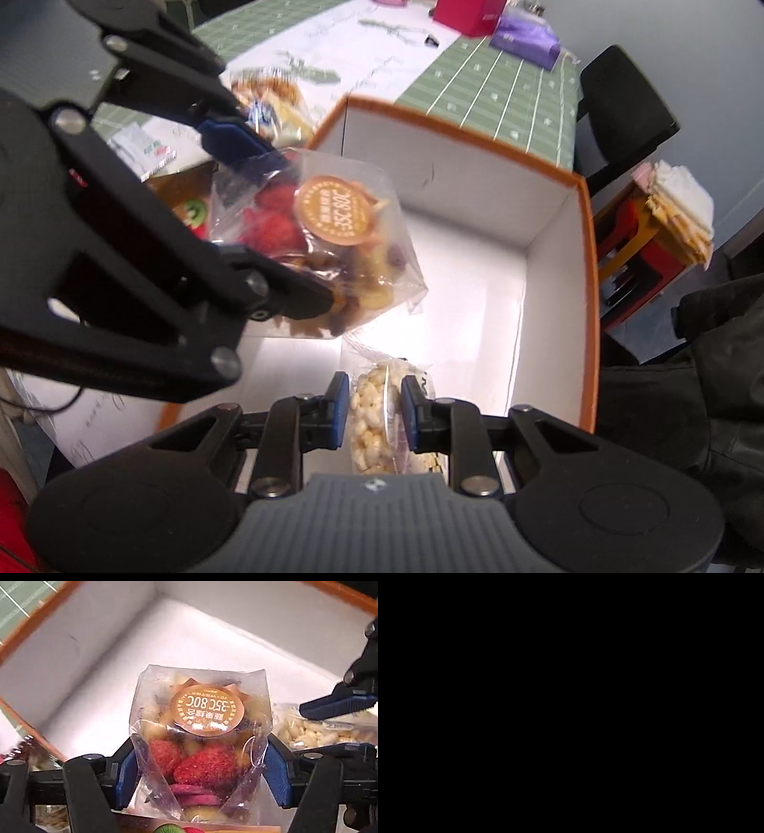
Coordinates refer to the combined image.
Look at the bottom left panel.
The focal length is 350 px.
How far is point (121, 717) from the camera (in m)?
0.317
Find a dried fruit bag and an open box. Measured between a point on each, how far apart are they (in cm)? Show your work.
Dried fruit bag: at (202, 744), depth ≈ 12.9 cm
Open box: at (92, 627), depth ≈ 31.4 cm
Difference across the image ≈ 12.1 cm
Depth difference = 31.4 - 12.9 = 18.5 cm
Distance = sqrt(difference across the image^2 + depth difference^2) = sqrt(12.1^2 + 18.5^2) = 22.1 cm
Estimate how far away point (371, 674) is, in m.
0.154
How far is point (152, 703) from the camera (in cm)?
14.2
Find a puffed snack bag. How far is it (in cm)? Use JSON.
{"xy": [326, 733], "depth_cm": 18.5}
